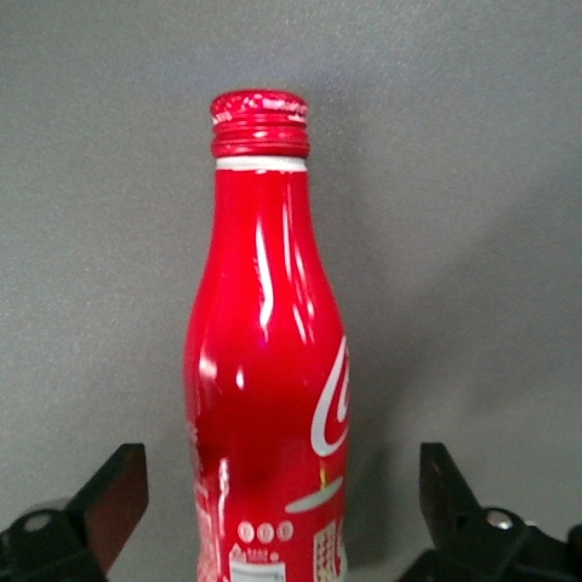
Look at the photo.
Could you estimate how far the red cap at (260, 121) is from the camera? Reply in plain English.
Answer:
12.4 centimeters.
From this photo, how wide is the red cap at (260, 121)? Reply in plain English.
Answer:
It measures about 1.8 centimeters.
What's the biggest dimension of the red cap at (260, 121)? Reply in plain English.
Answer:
2.7 centimeters.
